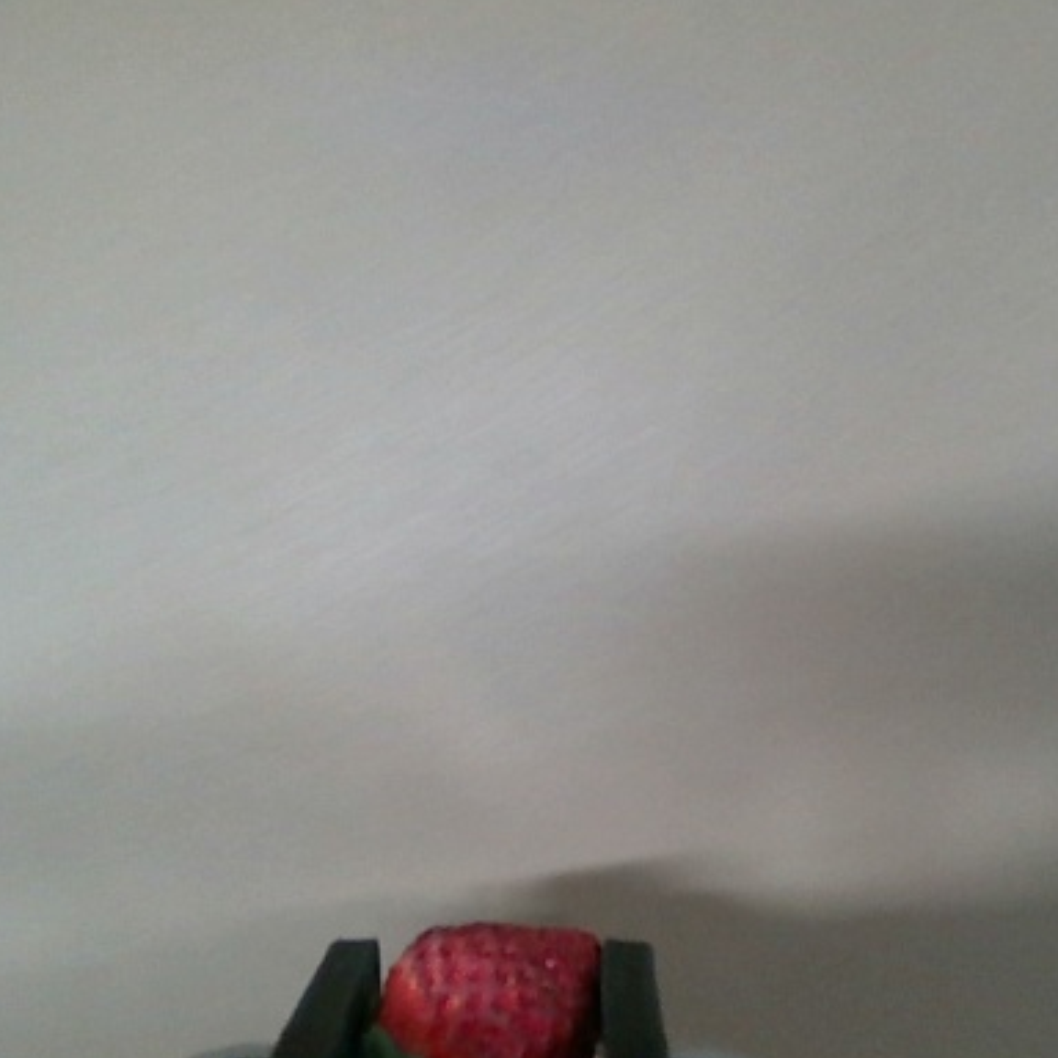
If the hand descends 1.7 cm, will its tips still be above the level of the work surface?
yes
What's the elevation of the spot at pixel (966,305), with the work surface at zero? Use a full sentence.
The spot at pixel (966,305) is 0.0 cm above the work surface.
